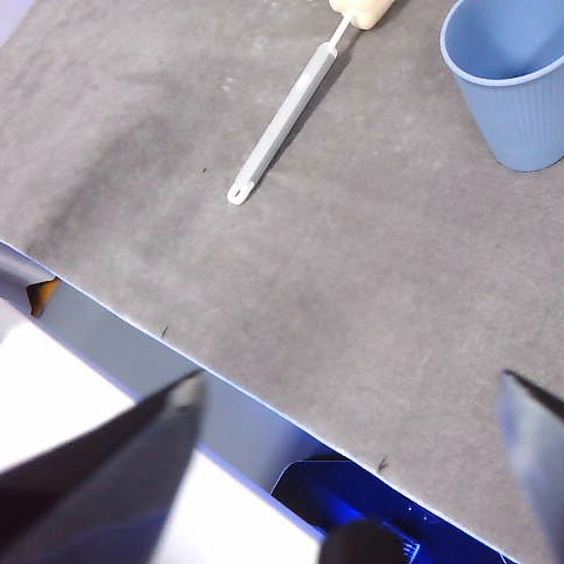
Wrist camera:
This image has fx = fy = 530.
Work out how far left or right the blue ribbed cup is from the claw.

Roughly 10.5 centimetres to the right.

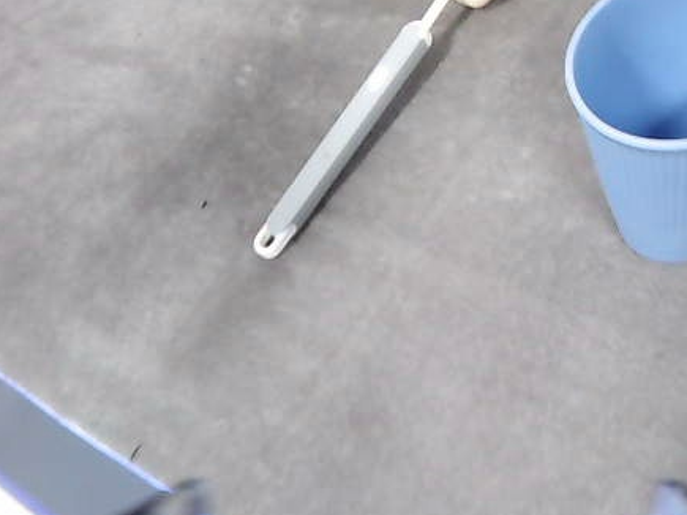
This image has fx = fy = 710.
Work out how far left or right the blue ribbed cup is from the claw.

Roughly 10.6 centimetres to the right.

